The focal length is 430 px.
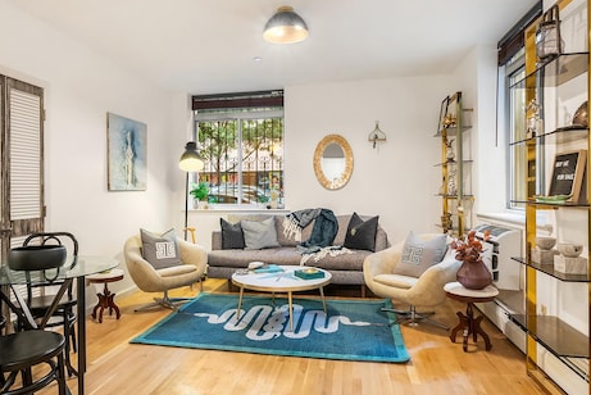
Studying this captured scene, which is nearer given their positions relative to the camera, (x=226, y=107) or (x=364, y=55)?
(x=364, y=55)

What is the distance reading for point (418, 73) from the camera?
5.66m

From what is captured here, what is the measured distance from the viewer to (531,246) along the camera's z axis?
278cm

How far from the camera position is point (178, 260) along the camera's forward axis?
180 inches

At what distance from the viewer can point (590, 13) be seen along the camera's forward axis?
217 centimetres

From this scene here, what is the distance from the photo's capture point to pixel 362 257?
4933mm

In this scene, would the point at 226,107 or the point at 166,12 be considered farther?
the point at 226,107

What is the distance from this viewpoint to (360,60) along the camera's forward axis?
4.98 metres

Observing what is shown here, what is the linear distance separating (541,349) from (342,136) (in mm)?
3638

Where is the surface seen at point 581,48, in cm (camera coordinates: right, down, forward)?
(159, -84, 259)

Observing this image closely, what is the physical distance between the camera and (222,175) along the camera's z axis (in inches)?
253

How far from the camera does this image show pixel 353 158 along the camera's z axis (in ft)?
19.6

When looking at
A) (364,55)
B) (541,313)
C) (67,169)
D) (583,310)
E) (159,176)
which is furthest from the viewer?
(159,176)

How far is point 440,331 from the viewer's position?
12.6ft

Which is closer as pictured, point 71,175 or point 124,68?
point 71,175

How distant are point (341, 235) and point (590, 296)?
345cm

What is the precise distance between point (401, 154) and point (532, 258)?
3296 millimetres

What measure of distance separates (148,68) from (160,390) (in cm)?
370

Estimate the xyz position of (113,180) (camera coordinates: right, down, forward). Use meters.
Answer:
(-2.01, -0.19, 4.58)

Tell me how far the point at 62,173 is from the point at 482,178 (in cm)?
403

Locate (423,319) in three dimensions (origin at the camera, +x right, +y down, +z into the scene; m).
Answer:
(1.13, 1.09, 4.05)

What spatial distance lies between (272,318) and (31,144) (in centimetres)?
260

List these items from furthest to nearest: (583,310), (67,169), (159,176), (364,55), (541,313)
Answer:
(159,176)
(364,55)
(67,169)
(541,313)
(583,310)
